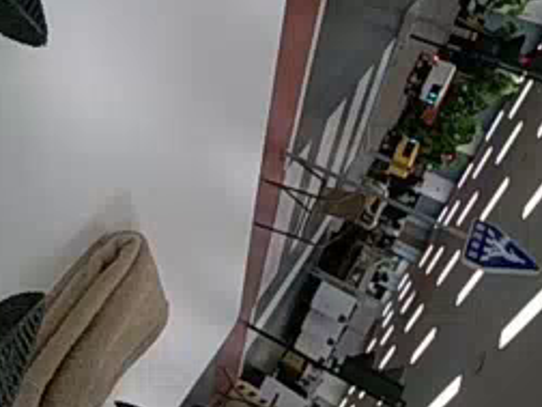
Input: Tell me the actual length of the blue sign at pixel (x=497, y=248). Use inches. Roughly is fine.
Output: 18 in.
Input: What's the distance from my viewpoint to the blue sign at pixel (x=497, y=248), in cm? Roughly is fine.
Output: That's 319 cm.
